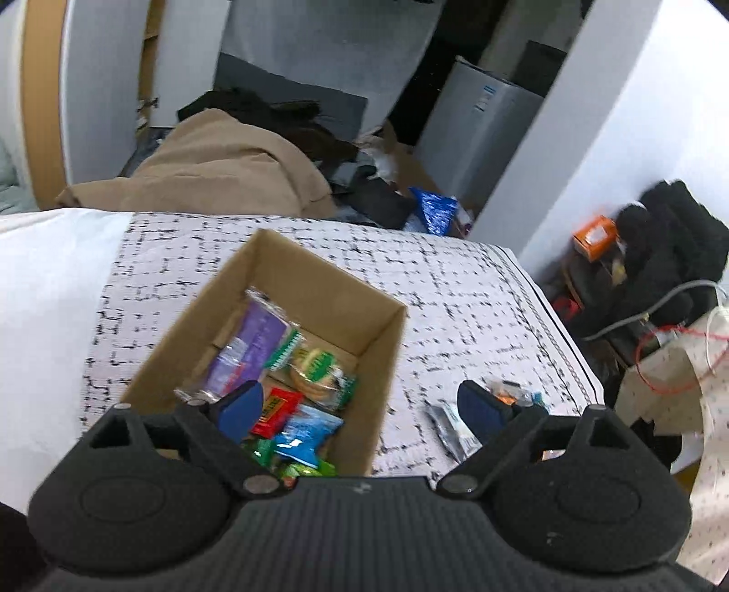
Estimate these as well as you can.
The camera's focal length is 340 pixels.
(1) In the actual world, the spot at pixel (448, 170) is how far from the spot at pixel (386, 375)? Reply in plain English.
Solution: Estimated: 135.7cm.
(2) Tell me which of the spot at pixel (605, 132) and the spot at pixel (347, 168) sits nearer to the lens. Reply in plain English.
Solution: The spot at pixel (605, 132) is nearer.
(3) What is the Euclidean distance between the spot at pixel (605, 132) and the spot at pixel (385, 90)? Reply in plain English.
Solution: Looks like 138.3cm.
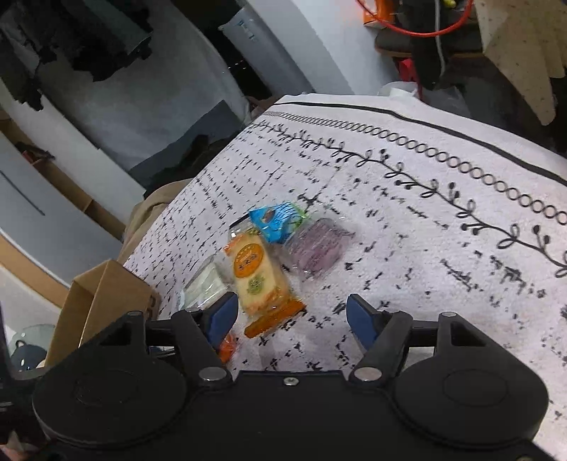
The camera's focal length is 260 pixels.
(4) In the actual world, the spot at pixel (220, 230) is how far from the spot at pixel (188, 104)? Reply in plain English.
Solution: Estimated: 174.4cm.
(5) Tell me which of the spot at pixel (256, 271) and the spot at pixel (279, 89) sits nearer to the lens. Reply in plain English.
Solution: The spot at pixel (256, 271) is nearer.
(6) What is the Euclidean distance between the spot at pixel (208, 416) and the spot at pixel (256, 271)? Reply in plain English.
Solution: Looks like 15.8cm.
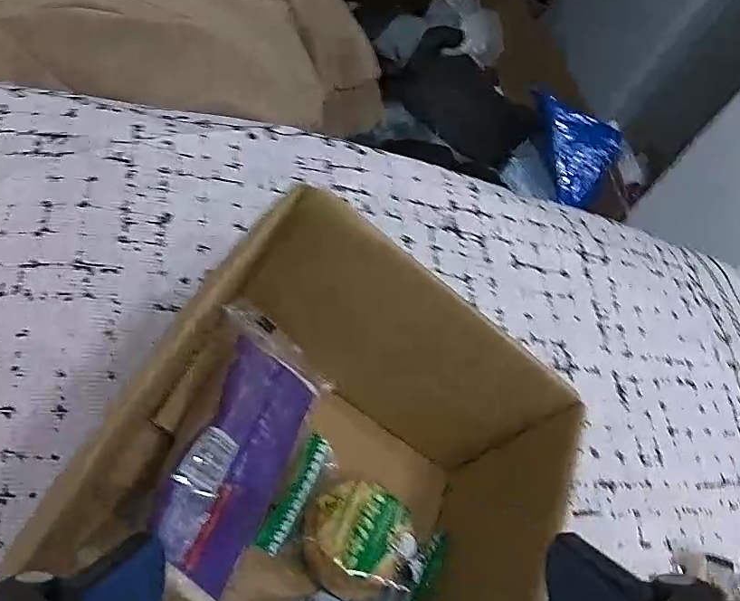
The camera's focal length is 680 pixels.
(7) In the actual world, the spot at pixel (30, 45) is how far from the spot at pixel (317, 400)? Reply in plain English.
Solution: Estimated: 39.9cm.
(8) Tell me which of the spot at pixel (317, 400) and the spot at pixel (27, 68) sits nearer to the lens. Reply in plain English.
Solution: The spot at pixel (317, 400) is nearer.
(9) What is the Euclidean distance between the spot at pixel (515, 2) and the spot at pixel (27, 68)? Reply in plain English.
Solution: Looks like 150.7cm.
